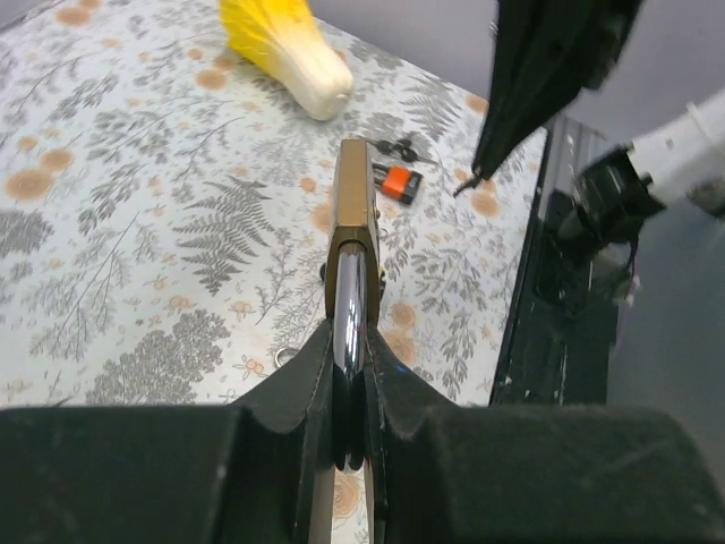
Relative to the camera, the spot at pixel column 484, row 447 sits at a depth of 3.2cm.
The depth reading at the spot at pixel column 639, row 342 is 54.7cm.
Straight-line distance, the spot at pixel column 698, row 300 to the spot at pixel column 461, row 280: 36.8cm.
